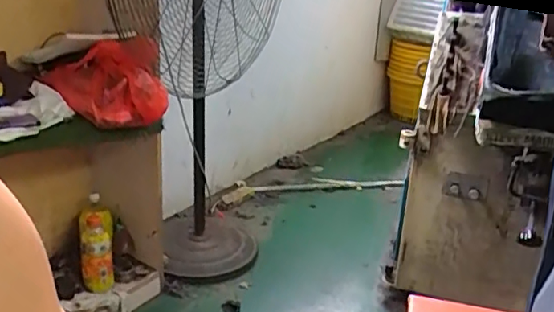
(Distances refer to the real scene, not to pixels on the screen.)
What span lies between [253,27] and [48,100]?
74.8 cm

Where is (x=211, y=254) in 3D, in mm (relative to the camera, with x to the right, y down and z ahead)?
(-232, 348, 1965)

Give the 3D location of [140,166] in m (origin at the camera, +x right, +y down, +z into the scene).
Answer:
(-0.401, 0.032, 1.625)

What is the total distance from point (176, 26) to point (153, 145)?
34.3 centimetres

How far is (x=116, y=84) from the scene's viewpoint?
4.522ft

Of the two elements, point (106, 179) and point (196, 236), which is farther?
point (196, 236)

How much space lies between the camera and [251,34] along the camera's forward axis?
1.906 meters

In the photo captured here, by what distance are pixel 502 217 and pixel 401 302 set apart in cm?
42.8

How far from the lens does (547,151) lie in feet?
4.342

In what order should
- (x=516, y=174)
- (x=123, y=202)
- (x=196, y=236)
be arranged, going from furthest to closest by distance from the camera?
(x=196, y=236) → (x=123, y=202) → (x=516, y=174)

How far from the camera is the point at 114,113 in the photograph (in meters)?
1.384

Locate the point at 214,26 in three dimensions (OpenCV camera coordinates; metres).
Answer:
(-0.184, -0.380, 1.638)

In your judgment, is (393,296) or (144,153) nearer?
(144,153)

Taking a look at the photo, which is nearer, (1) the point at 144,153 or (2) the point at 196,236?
(1) the point at 144,153

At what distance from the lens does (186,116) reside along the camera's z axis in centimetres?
183.8

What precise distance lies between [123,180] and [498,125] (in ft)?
3.461

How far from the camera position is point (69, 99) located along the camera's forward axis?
1.403 metres

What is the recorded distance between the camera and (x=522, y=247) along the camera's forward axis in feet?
5.039

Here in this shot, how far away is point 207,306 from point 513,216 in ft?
3.107

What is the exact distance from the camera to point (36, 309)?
260 mm

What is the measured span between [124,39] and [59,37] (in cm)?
23.9

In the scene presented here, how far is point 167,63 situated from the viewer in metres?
1.590

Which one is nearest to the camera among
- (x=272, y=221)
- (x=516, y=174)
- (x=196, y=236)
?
(x=516, y=174)
